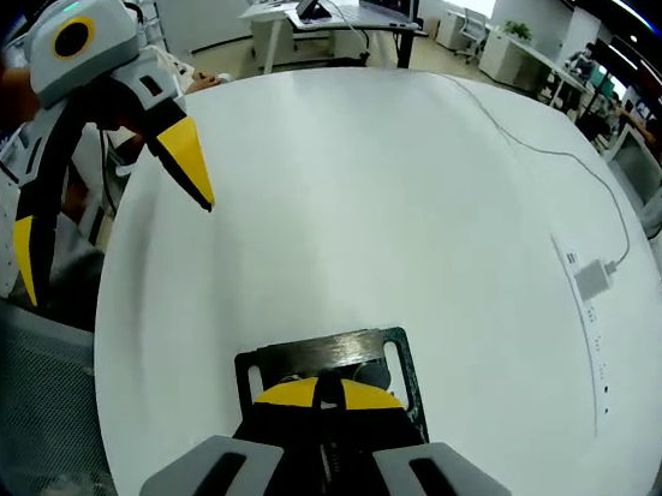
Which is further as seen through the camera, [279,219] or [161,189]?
[161,189]

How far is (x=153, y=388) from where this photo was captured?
16.0cm

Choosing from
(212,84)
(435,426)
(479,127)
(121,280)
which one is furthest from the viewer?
(212,84)

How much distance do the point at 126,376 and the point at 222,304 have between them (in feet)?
0.429

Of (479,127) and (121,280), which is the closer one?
(121,280)

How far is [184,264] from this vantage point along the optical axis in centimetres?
22.0

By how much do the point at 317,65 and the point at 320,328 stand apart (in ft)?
8.918

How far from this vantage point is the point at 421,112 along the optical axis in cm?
35.6

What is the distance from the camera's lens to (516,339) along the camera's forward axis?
0.191 metres

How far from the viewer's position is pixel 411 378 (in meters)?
0.172

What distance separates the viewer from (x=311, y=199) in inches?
10.16

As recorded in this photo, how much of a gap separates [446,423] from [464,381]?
0.040 m

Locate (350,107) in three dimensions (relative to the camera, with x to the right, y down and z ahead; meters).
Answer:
(0.031, -0.216, 0.349)

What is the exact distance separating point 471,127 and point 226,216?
1.302ft

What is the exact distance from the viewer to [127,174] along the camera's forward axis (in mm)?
564

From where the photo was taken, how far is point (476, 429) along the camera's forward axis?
152 mm

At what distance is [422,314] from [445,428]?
10.4 cm

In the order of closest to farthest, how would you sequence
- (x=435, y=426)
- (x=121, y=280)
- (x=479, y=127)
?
1. (x=435, y=426)
2. (x=121, y=280)
3. (x=479, y=127)

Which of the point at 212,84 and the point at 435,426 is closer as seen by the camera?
the point at 435,426

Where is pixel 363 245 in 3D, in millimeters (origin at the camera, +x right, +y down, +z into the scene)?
(30, -2, 234)

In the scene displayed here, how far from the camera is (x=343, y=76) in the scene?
0.411 metres

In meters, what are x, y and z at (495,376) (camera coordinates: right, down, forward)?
(0.151, 0.114, 0.175)

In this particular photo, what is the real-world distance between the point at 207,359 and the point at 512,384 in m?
0.277
